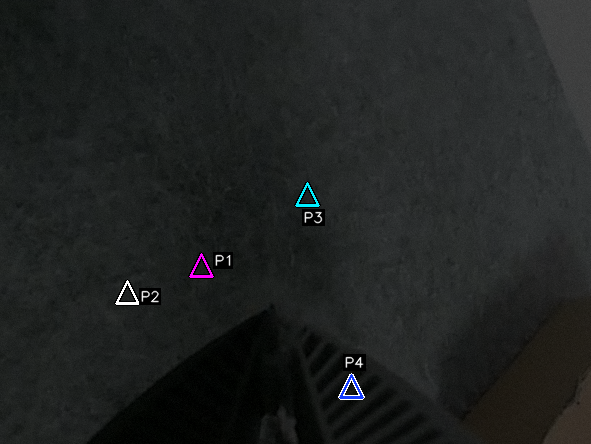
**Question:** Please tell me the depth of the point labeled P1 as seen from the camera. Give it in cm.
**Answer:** Its depth is about 23.7 centimetres.

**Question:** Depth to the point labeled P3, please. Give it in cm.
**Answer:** Close to 27.4 centimetres.

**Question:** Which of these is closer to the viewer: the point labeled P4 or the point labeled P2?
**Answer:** That would be the point labeled P4.

